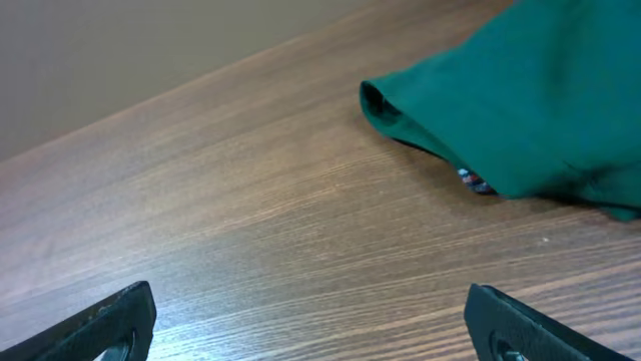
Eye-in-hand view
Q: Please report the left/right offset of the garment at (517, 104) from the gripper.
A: In the left-right direction, the garment at (517, 104) is displaced from the claw by 138 mm to the right.
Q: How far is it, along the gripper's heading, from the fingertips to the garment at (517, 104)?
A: The forward offset of the garment at (517, 104) from the gripper's fingertips along the approach axis is 155 mm.
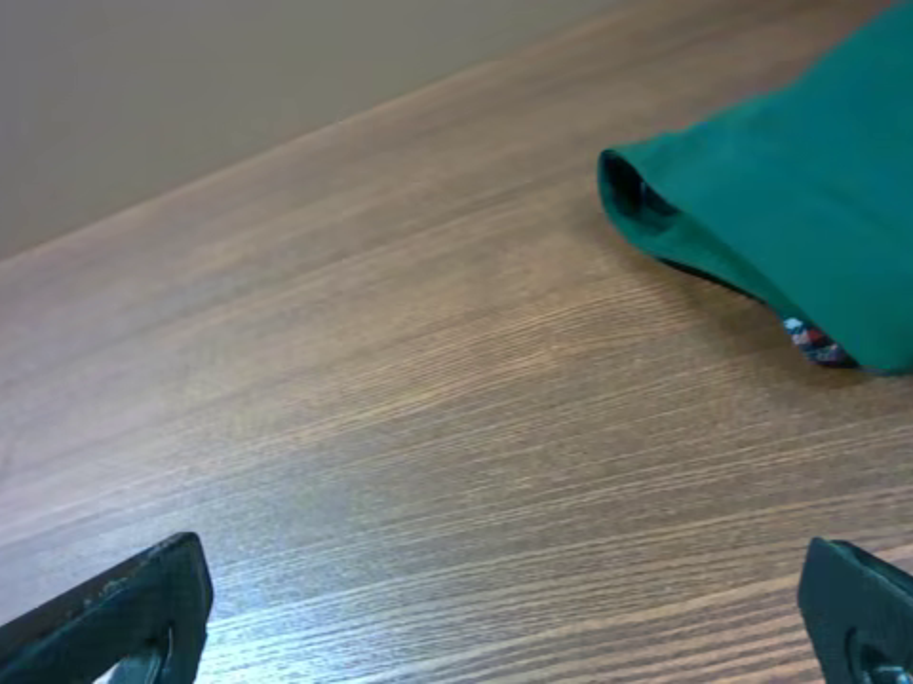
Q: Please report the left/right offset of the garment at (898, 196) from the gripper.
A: In the left-right direction, the garment at (898, 196) is displaced from the claw by 138 mm to the right.
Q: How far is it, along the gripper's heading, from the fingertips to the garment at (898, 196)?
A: The forward offset of the garment at (898, 196) from the gripper's fingertips along the approach axis is 155 mm.
